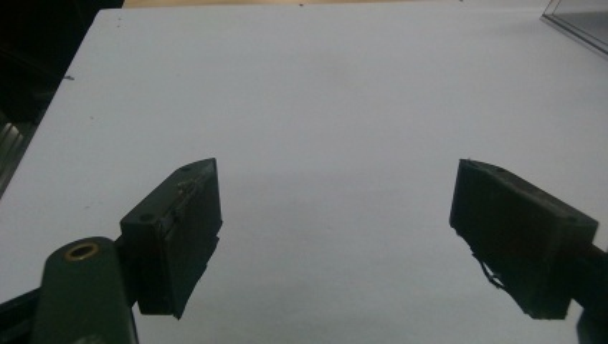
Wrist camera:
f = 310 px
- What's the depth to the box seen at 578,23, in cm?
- About 33.8 cm.
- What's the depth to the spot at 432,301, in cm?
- About 13.9 cm.
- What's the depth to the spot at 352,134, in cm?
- About 21.2 cm.
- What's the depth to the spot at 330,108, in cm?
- About 22.9 cm.
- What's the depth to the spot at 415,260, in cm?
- About 15.2 cm.
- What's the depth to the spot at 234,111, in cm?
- About 22.0 cm.
